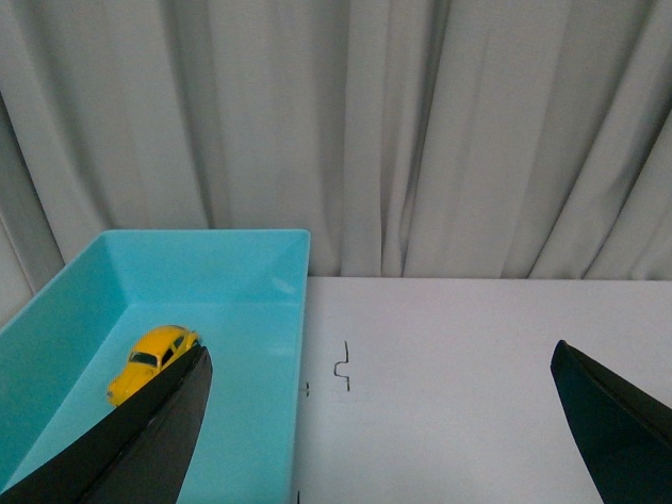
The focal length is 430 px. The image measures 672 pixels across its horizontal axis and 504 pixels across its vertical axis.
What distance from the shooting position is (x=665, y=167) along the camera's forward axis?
18.53 inches

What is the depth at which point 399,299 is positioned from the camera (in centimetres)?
54.1

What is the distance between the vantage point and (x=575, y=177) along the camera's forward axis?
0.511 meters

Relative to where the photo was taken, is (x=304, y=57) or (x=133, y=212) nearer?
(x=304, y=57)

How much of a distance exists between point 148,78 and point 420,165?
12.12 inches

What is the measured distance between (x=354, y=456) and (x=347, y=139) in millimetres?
315

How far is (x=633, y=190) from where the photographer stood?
1.645ft

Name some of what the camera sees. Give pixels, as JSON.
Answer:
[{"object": "teal bin", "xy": [274, 245]}]

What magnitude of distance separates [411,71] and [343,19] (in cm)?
8.5

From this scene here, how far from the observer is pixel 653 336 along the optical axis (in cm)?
48.7

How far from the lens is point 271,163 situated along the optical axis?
49.1 cm

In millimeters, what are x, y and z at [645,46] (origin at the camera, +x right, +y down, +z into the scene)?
(299, -198, 410)

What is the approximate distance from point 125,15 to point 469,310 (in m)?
0.485

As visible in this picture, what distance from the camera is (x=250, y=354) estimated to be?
0.453 meters

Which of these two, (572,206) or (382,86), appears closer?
(382,86)

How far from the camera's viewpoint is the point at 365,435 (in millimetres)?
369

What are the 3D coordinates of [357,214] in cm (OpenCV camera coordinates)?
(2.6, -4.5, 52.0)

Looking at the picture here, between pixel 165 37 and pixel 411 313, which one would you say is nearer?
pixel 165 37
